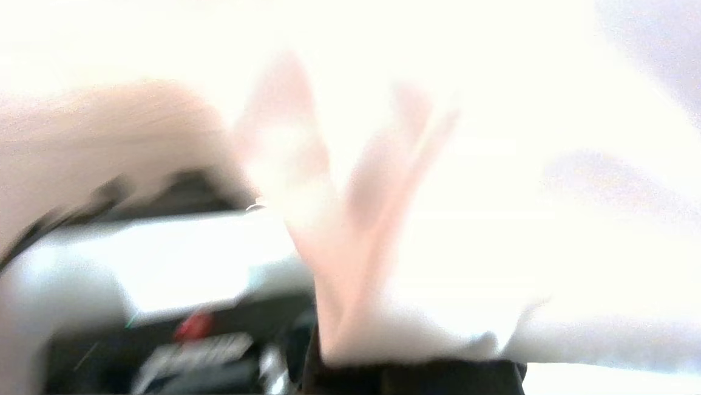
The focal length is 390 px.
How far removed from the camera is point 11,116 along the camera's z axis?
0.529 m

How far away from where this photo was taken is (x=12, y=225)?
0.575 m

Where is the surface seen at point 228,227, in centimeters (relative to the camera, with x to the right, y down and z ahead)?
(-12.5, 3.1, 40.5)

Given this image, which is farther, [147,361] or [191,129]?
[191,129]

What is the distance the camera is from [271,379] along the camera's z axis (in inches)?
19.29

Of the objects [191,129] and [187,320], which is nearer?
[187,320]

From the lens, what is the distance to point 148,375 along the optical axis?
445 mm

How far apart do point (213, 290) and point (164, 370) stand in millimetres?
117

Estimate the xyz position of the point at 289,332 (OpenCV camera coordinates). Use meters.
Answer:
(-0.073, 0.160, 0.469)

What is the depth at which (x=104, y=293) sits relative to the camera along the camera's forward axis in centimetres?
39.4

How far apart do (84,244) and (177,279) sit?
89 millimetres

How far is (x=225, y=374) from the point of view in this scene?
1.555 feet

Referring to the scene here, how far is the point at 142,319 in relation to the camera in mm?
415

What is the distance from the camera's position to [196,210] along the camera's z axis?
39.2cm

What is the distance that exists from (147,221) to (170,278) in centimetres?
6.5

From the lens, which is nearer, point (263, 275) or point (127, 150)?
point (263, 275)

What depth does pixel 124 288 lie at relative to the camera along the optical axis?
39.6 cm

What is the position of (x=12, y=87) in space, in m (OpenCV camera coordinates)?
(-0.441, -0.143, 0.519)

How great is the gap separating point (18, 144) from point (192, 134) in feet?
0.729

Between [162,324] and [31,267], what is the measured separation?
129mm

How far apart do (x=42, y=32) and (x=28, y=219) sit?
262mm
